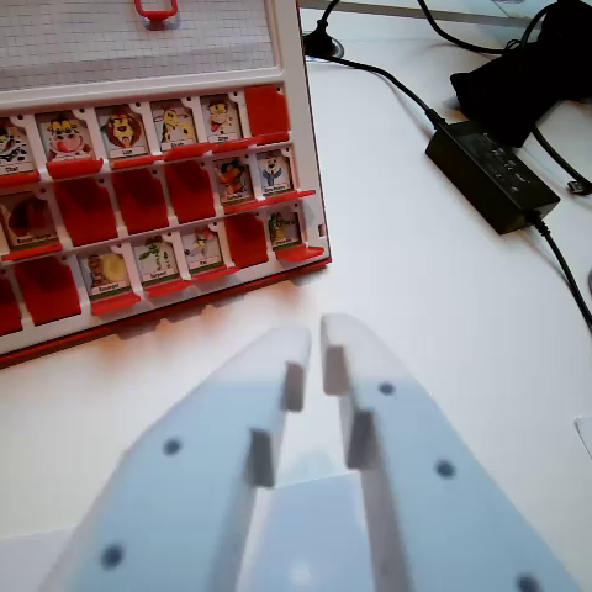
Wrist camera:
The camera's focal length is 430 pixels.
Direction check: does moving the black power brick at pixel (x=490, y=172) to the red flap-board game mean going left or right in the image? Left
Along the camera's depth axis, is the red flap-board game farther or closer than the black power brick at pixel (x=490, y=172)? Closer
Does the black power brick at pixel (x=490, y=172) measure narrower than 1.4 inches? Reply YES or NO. NO
